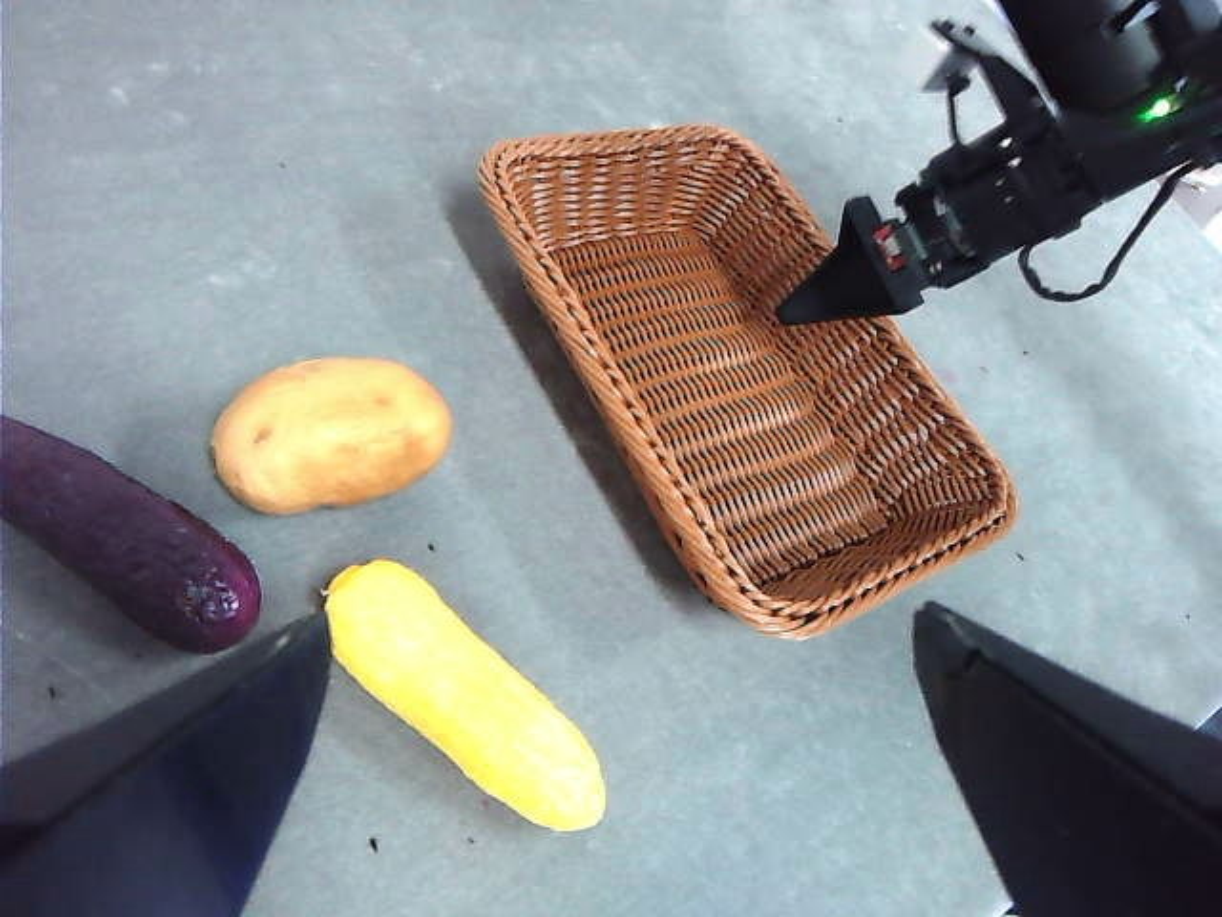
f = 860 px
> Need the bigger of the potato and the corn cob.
the corn cob
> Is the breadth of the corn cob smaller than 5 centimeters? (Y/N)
Y
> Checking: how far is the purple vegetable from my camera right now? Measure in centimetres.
30.9 centimeters
